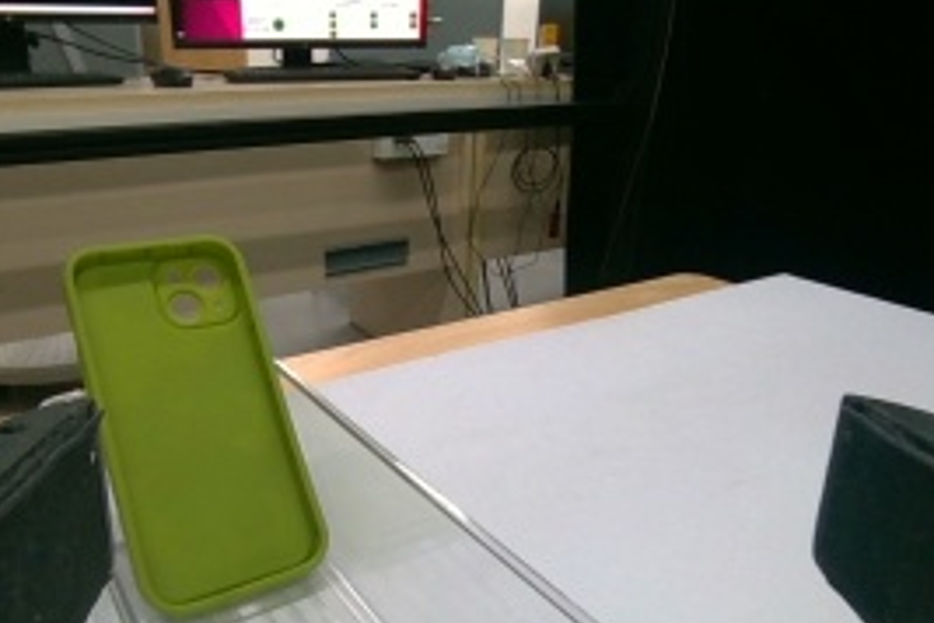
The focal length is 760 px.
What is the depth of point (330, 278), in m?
1.688
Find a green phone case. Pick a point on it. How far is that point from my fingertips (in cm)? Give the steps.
Where the fingertips would meet: pixel (444, 430), depth ~ 11.4 cm
Green phone case: pixel (194, 425), depth ~ 31.3 cm
Forward = object depth - fingertip depth = 31.3 - 11.4 = 19.9 cm
Right of the fingertips ~ -8.6 cm
Down from the fingertips ~ 1.1 cm
Straight-line distance = sqrt(forward**2 + right**2 + down**2) = sqrt(19.9**2 + (-8.6)**2 + 1.1**2) = 21.7 cm
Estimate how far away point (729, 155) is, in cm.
159.5
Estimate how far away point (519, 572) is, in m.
0.316
